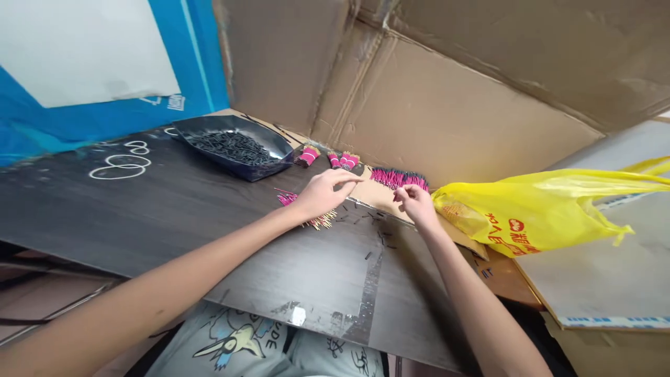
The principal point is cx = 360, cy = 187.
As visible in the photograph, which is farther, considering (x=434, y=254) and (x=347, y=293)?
(x=434, y=254)

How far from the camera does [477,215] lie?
1.488 ft

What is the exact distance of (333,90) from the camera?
443 millimetres

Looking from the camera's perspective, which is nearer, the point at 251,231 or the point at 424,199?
the point at 251,231

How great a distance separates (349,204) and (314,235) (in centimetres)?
12.9

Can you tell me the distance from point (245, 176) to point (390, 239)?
34.7 centimetres

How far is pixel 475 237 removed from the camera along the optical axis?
46.7 centimetres

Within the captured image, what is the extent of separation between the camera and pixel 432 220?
0.29 meters

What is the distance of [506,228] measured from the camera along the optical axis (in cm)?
36.3

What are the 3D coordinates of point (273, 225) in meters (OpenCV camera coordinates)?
(-0.115, 0.067, 0.218)

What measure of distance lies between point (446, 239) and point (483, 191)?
0.782 ft

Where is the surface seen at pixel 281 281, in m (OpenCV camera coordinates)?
(-0.111, 0.174, 0.231)

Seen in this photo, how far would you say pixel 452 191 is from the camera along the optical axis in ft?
1.66

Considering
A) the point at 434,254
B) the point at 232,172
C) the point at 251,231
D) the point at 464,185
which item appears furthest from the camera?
the point at 464,185

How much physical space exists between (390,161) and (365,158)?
8.6 cm

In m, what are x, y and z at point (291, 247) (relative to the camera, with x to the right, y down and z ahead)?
(-0.114, 0.132, 0.272)

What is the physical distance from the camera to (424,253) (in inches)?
14.05

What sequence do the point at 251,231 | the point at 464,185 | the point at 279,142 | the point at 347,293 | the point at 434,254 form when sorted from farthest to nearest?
the point at 464,185, the point at 279,142, the point at 434,254, the point at 347,293, the point at 251,231

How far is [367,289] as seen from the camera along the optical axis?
10.54 inches

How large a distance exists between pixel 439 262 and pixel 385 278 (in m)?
0.10

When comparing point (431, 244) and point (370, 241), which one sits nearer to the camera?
point (431, 244)

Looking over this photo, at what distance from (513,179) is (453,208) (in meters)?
0.18

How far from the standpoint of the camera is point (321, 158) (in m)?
0.52
